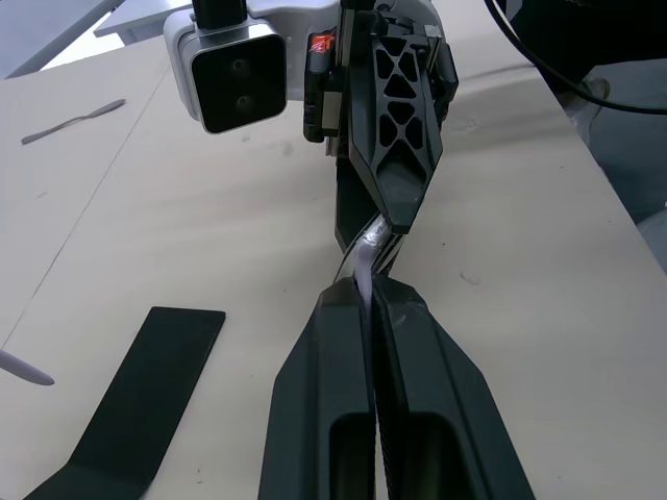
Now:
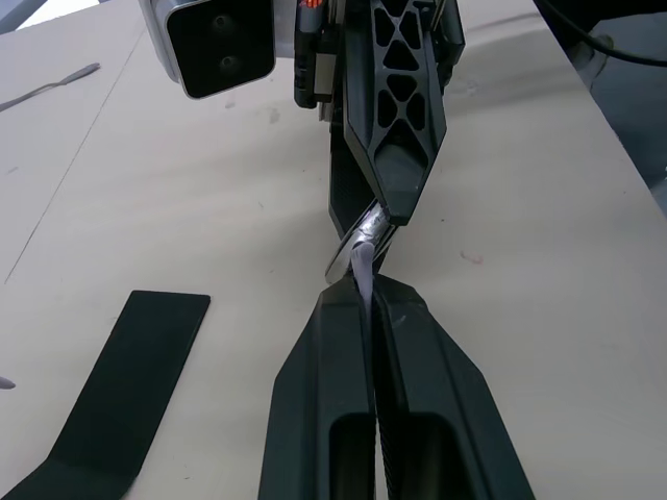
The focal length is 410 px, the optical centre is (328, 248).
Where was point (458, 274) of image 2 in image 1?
[457, 295]
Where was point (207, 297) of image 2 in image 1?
[223, 313]
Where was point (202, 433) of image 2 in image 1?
[216, 440]
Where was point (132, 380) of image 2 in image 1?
[150, 390]
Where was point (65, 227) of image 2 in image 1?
[88, 249]
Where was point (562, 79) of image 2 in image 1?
[553, 121]
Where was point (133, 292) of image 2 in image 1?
[153, 308]
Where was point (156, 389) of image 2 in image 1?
[173, 398]
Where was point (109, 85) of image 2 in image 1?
[133, 120]
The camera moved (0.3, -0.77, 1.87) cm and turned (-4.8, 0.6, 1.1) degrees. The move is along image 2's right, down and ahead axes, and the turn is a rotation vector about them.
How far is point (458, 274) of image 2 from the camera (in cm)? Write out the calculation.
In image 1: (457, 295)
Lens distortion: small
Without the rotation = (457, 295) rotated by (4.8, -0.6, -1.1) degrees = (452, 258)
Parallax in y = 258 - 274 = -16 px
Pixels from centre = 258 - 248 = 10 px
Depth = (focal length * move down - pixels from centre * move ahead) / parallax = (410 * (-0.77) - 10 * 1.87) / (-16) = (-315.7 - 18.7) / (-16) = -334.4 / (-16) = 20.9 cm
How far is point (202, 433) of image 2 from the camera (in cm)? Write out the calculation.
In image 1: (216, 440)
Lens distortion: small
Without the rotation = (216, 440) rotated by (4.8, -0.6, -1.1) degrees = (219, 402)
Parallax in y = 402 - 433 = -31 px
Pixels from centre = 402 - 248 = 154 px
Depth = (focal length * move down - pixels from centre * move ahead) / parallax = (410 * (-0.77) - 154 * 1.87) / (-31) = (-315.7 - 287.98) / (-31) = -603.68 / (-31) = 19.5 cm
